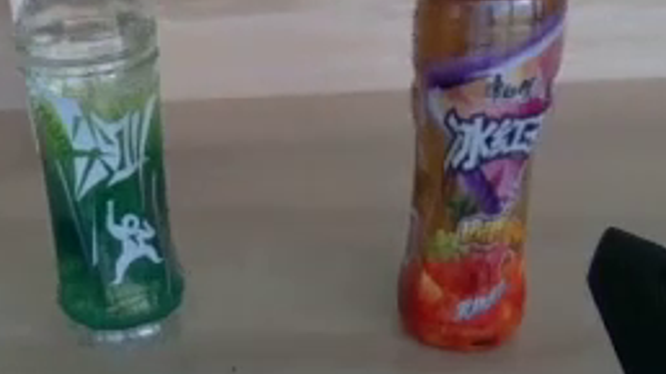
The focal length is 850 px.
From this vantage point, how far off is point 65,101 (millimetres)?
303 mm
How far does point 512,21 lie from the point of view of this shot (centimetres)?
30.2 cm
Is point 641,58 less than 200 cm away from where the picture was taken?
yes
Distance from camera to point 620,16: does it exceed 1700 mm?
no
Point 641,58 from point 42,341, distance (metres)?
0.537 m
